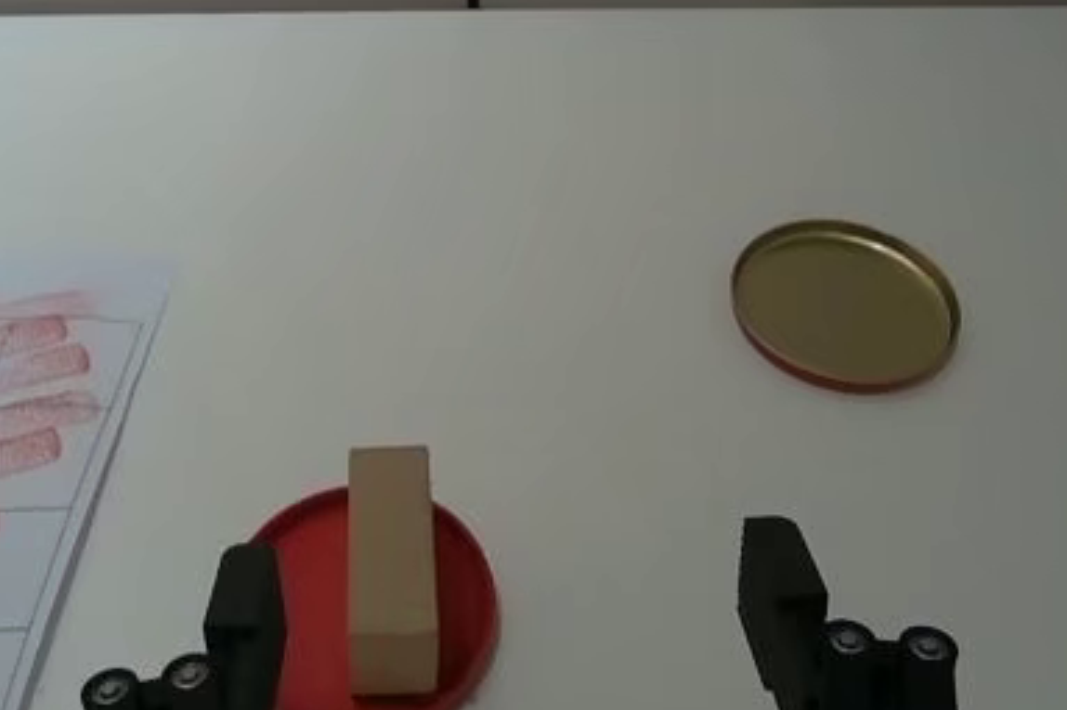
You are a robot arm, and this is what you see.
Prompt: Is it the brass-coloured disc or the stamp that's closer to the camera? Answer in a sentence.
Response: It's the stamp.

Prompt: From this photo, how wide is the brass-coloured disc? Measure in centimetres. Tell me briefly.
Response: 6.8 cm

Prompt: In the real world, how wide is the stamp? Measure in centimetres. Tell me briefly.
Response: Something like 1.8 cm.

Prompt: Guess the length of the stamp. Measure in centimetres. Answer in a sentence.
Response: It comes to about 5.3 cm.

